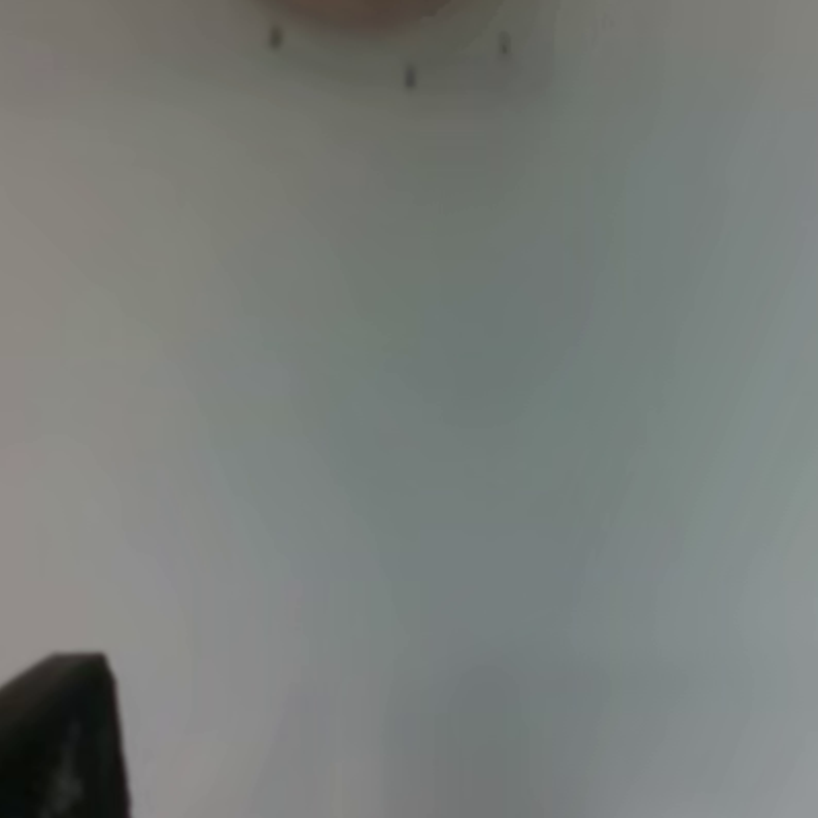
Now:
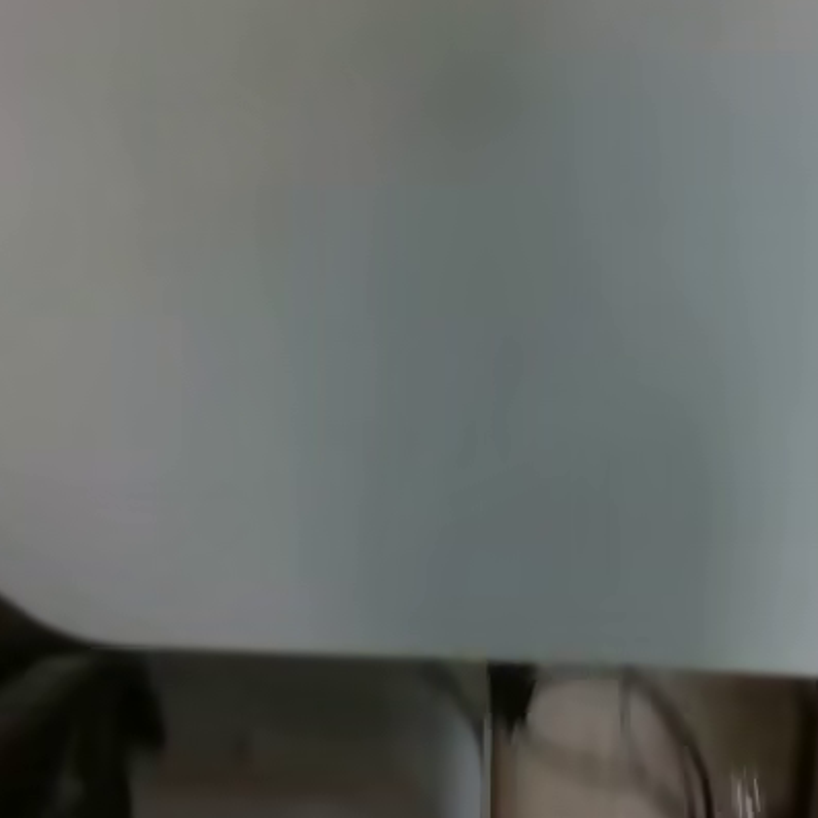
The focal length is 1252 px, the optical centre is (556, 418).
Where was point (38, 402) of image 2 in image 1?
out of view
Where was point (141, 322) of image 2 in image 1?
out of view
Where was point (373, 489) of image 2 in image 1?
out of view
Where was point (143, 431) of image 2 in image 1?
out of view
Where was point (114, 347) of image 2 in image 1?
out of view
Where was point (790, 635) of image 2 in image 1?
out of view
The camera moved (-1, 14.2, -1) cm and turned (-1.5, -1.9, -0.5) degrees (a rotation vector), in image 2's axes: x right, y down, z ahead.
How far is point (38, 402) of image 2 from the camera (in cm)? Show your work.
In image 1: out of view, so can't triangulate
Depth by eye ≈ 31.0 cm
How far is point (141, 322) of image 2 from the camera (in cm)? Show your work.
In image 1: out of view, so can't triangulate
Depth by eye ≈ 30.6 cm
